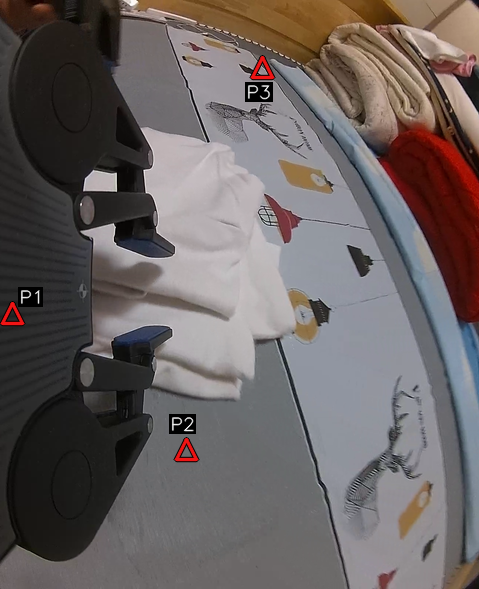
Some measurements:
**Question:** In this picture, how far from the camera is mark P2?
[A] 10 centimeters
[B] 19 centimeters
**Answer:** [B]

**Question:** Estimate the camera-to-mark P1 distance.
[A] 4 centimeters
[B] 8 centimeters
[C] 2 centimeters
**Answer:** [A]

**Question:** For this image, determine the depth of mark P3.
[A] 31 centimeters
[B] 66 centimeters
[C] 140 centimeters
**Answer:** [B]

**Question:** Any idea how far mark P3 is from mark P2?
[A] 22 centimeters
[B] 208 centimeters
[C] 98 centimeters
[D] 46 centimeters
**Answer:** [C]

